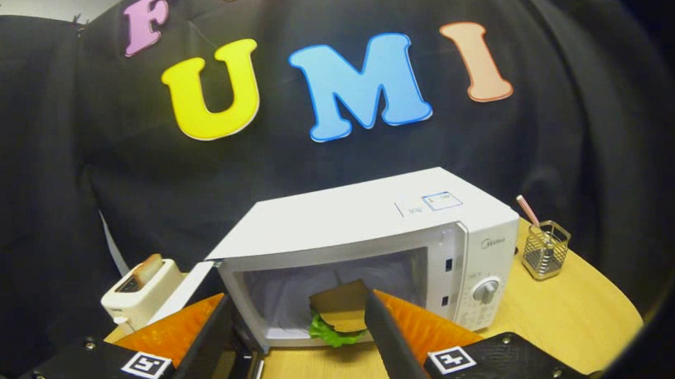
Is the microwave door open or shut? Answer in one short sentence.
The microwave door is open.

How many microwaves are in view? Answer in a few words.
One microwave

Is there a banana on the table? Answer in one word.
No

Which sits in front relative to the camera, the point at column 347, row 144 or the point at column 171, row 275? Format: JSON
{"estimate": "point at column 171, row 275"}

I want the one farther from the camera, the microwave at column 374, row 247 or the sandwich at column 340, row 313. Format: JSON
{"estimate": "sandwich"}

